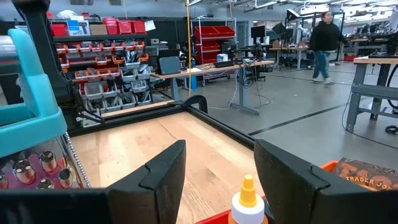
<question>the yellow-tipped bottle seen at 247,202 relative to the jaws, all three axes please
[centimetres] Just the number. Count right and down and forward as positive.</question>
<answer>(2.8, 6.9, 3.0)</answer>
